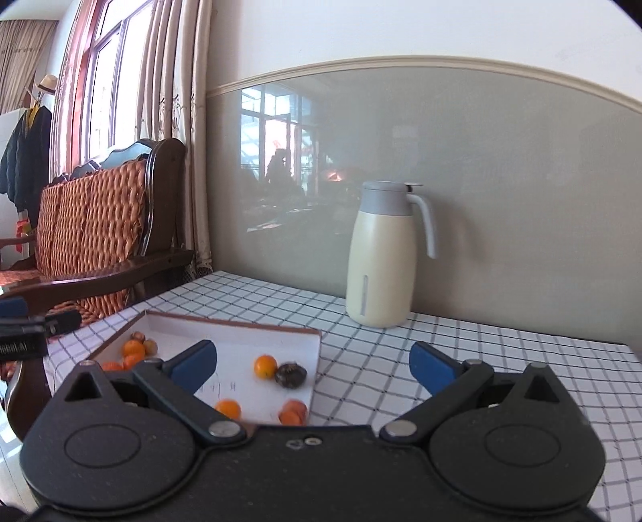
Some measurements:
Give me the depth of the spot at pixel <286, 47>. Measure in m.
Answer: 0.644 meters
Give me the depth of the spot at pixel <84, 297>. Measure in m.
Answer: 0.530 meters
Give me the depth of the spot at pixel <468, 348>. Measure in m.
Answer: 0.484 meters
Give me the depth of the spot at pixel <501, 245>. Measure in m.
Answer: 0.540 meters
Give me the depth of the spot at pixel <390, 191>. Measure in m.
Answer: 0.499 meters
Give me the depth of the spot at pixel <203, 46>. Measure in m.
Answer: 0.674 meters
